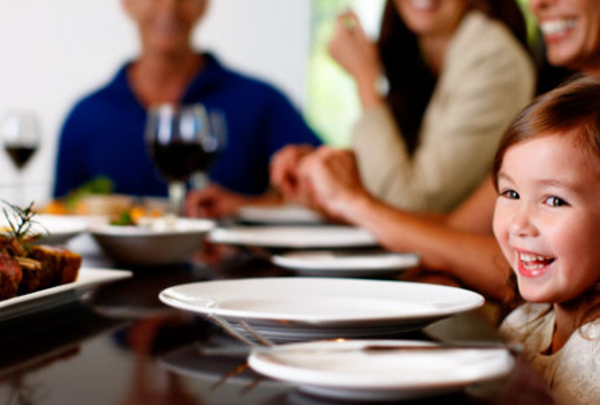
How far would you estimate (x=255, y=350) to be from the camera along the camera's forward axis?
0.62 meters

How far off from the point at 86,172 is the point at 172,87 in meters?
0.49

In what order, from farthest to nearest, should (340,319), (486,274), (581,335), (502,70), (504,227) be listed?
(502,70) → (486,274) → (504,227) → (581,335) → (340,319)

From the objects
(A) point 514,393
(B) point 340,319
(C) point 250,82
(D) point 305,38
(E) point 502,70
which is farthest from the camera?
(D) point 305,38

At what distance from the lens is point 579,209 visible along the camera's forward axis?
1.01 meters

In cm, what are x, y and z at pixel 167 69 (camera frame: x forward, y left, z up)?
(383, 55, 55)

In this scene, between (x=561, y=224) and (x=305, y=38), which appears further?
(x=305, y=38)

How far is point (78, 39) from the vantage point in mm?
5375

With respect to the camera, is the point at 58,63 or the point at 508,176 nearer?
the point at 508,176

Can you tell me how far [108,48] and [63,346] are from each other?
189 inches

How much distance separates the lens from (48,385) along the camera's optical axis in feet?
2.10

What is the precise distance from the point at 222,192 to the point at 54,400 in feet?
6.22

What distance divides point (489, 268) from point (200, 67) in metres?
2.67

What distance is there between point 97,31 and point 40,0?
37 cm

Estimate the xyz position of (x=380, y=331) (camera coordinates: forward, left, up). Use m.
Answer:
(0.77, -0.07, -0.11)

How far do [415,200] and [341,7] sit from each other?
312 cm

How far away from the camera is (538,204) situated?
1046 mm

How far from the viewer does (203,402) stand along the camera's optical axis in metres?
0.60

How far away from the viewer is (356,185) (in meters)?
1.74

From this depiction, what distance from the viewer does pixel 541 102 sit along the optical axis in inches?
42.8

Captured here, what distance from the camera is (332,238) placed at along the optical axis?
1.63m

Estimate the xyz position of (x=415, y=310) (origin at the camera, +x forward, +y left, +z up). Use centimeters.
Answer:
(79, -10, -9)

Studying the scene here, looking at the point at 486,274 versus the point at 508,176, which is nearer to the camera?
the point at 508,176
